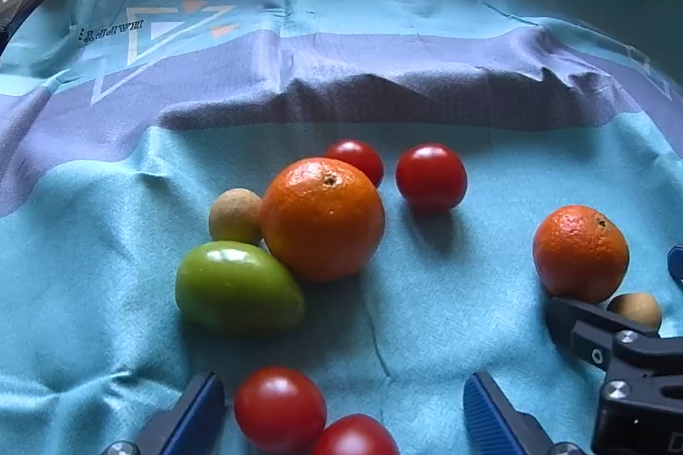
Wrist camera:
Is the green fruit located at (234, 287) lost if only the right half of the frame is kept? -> yes
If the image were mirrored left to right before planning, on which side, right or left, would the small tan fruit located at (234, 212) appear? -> right
